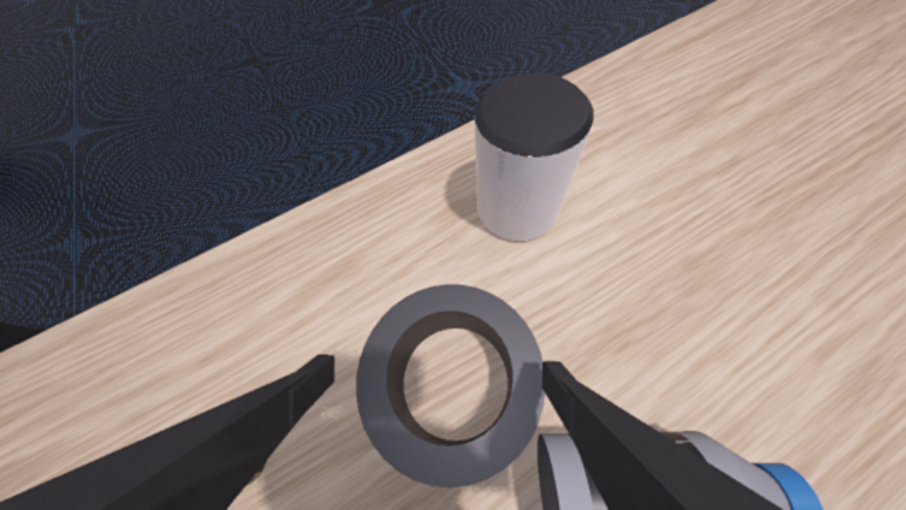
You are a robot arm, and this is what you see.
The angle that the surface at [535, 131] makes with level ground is 0°.
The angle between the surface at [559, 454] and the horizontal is 48°.
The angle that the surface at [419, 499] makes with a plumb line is 90°.
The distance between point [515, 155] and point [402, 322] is 12.5 cm.
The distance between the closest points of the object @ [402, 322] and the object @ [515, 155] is 6.6 cm.
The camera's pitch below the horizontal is 63°.
